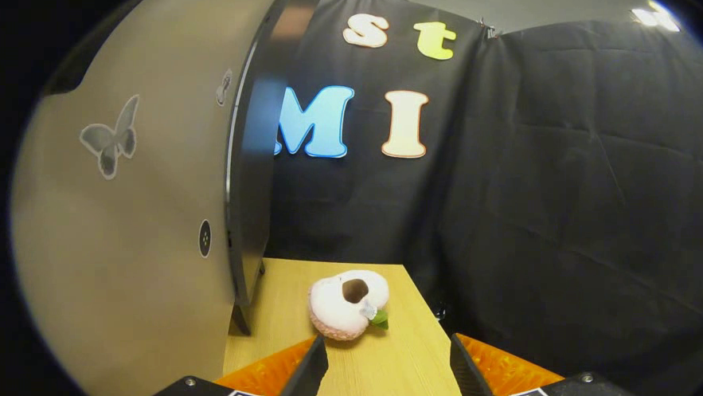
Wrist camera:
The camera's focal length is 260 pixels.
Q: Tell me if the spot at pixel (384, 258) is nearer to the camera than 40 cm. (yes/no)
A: No
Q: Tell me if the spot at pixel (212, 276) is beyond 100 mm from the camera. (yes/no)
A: Yes
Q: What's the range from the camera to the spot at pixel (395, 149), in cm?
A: 88 cm
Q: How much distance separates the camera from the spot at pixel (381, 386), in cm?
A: 32 cm
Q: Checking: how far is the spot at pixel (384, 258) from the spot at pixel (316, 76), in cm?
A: 81 cm
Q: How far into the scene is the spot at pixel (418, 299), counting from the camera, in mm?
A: 596 mm
